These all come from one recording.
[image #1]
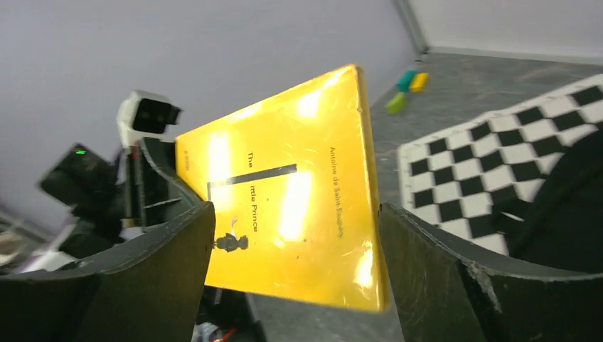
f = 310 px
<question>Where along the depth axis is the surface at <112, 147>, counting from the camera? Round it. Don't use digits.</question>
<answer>Sixty-eight centimetres</answer>
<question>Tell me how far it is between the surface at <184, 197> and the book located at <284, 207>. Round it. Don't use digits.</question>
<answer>Thirteen centimetres</answer>
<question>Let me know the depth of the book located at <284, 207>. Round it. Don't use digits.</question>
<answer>Twenty-two centimetres</answer>
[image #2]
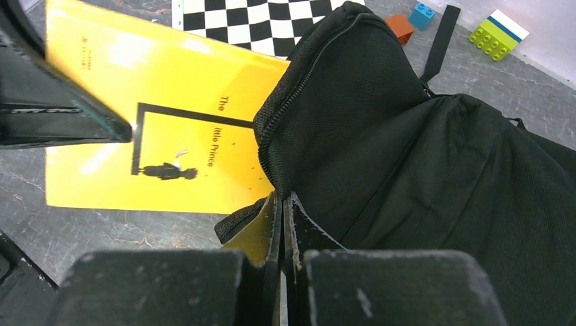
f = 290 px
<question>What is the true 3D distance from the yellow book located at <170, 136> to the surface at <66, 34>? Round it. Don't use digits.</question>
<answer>Nine centimetres</answer>
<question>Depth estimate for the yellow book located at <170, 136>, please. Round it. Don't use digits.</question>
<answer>Twenty-three centimetres</answer>
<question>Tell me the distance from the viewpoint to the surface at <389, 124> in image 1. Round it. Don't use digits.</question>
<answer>Seventy centimetres</answer>
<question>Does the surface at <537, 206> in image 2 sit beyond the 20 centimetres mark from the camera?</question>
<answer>Yes</answer>
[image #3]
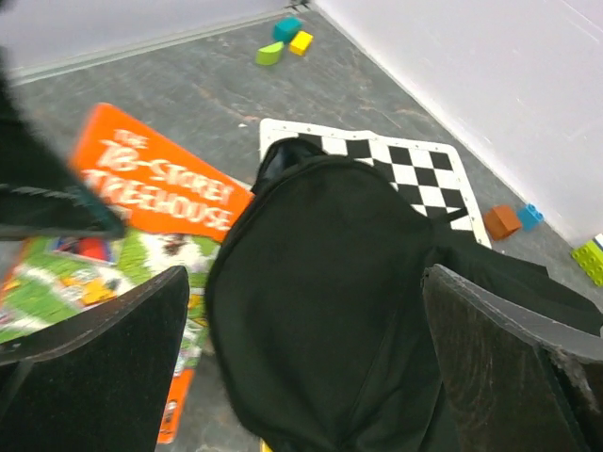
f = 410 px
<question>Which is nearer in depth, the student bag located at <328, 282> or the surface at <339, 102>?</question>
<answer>The student bag located at <328, 282></answer>
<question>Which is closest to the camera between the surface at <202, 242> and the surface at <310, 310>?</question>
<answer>The surface at <202, 242></answer>
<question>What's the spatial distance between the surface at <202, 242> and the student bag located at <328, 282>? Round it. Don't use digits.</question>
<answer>Fourteen centimetres</answer>
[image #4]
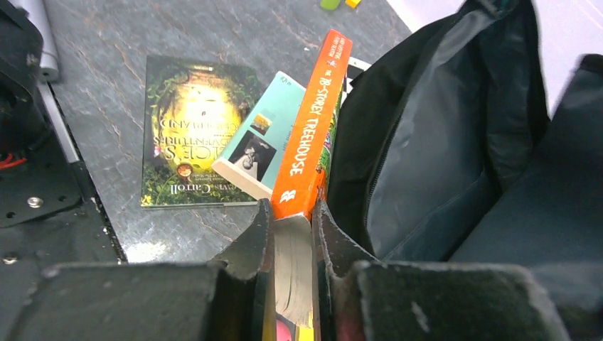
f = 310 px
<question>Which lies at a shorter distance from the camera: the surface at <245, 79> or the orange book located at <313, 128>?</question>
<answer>The orange book located at <313, 128></answer>
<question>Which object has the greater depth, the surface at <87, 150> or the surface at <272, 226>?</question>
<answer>The surface at <87, 150></answer>
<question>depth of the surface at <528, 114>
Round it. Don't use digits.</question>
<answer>Thirty-one centimetres</answer>
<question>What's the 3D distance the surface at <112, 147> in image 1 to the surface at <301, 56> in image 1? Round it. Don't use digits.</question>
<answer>Forty-nine centimetres</answer>
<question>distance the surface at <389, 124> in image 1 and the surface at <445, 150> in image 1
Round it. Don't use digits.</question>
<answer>Seventeen centimetres</answer>
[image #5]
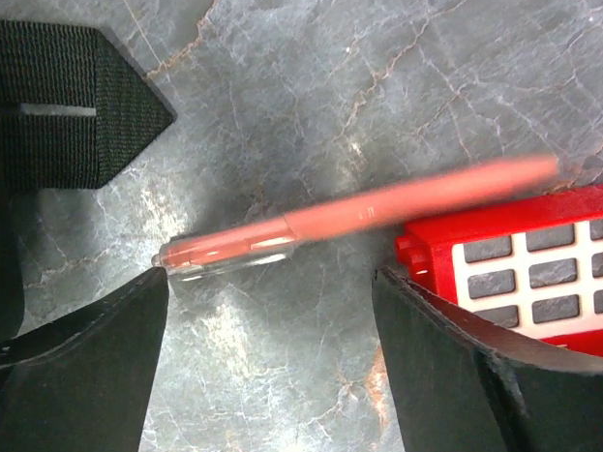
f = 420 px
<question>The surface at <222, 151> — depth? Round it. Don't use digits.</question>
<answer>Fifteen centimetres</answer>
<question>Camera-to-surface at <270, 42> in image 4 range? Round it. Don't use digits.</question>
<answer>Fifty-three centimetres</answer>
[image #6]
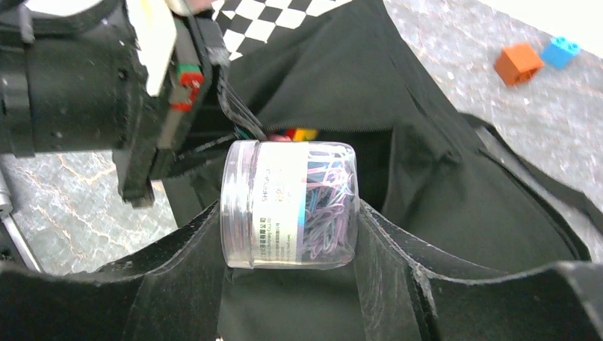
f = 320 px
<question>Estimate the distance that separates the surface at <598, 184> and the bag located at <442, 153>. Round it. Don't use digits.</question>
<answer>Twenty-five centimetres</answer>
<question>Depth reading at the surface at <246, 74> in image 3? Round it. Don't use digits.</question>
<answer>Sixty-four centimetres</answer>
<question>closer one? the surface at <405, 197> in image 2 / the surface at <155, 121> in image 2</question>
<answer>The surface at <155, 121> in image 2</answer>
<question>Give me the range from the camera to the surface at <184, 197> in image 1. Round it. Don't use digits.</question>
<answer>Twenty-nine centimetres</answer>
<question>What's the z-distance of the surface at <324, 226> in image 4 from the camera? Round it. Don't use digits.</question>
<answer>Eleven centimetres</answer>
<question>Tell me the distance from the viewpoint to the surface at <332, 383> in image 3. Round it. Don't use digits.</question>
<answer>Thirty-five centimetres</answer>
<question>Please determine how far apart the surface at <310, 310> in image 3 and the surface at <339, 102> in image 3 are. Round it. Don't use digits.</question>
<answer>Forty-one centimetres</answer>
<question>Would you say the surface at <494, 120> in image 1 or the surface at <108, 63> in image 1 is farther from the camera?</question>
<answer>The surface at <108, 63> in image 1</answer>
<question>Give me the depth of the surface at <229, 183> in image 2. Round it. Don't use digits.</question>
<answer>Twenty-seven centimetres</answer>
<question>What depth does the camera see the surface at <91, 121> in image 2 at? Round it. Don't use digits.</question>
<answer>Twenty centimetres</answer>
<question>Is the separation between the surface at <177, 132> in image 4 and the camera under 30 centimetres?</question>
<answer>No</answer>
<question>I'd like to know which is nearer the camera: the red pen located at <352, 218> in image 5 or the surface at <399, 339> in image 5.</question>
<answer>The surface at <399, 339> in image 5</answer>
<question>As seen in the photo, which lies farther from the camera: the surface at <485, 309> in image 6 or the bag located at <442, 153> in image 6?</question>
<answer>The bag located at <442, 153> in image 6</answer>
